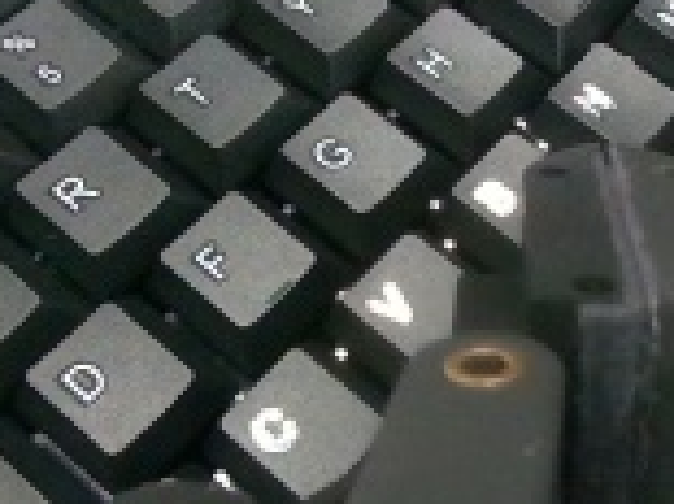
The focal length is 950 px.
Query: From this vantage point, how far off is the surface at x=567, y=102?
Options: 19 cm | 12 cm
Result: 12 cm
Query: In terms of depth, which comes first from the camera: the surface at x=502, y=480 or the surface at x=250, y=2?
Options: the surface at x=502, y=480 | the surface at x=250, y=2
Result: the surface at x=502, y=480
Query: I want to know how far the surface at x=502, y=41 is from the camera.
Options: 13 cm | 7 cm
Result: 13 cm
Query: how far away is the surface at x=510, y=102 from the surface at x=502, y=41
Round it.
Result: 1 cm
